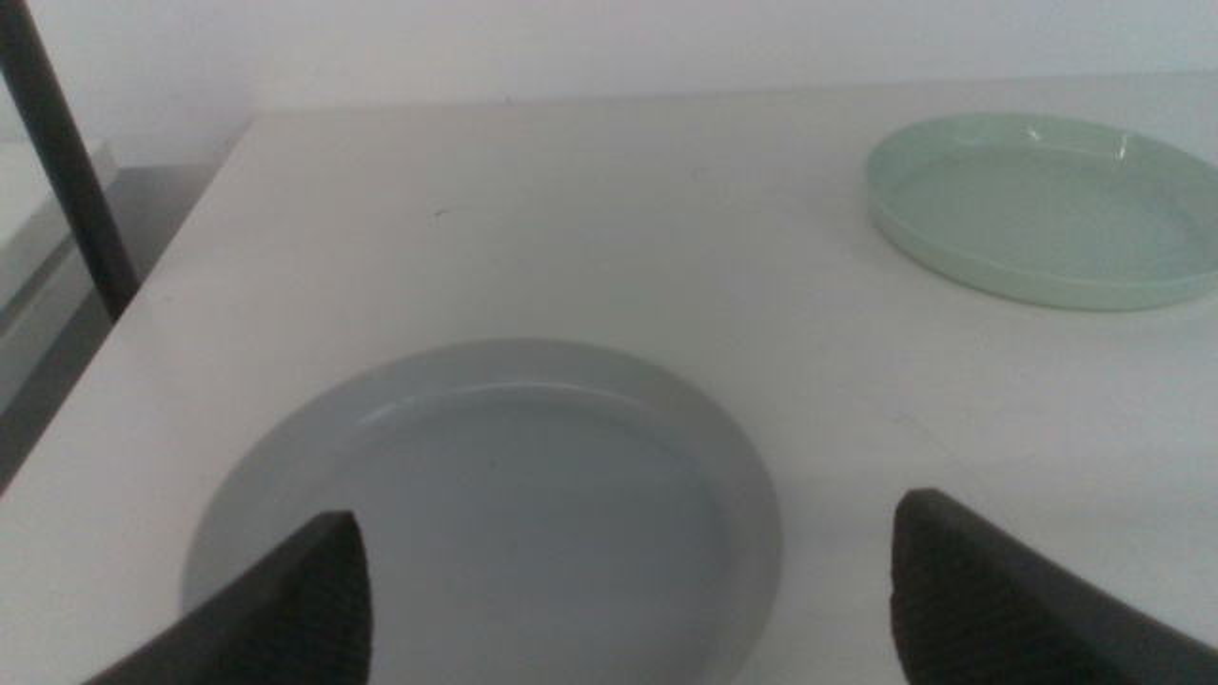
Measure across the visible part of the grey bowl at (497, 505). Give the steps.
Actual size: about 19.5 cm
Edge pixels: (206, 511), (777, 511)
Size in the image = 777 - 206 = 571 px
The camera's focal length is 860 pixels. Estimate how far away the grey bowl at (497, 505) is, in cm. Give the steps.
Depth = focal length * actual size / size in the image = 860 * 19.5 / 571 = 29.4 cm
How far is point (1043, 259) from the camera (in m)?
0.432
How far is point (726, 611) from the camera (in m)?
0.265
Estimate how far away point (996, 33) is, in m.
0.588
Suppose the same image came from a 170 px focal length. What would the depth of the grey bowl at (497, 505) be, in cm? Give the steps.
Depth = focal length * actual size / size in the image = 170 * 19.5 / 571 = 5.8 cm
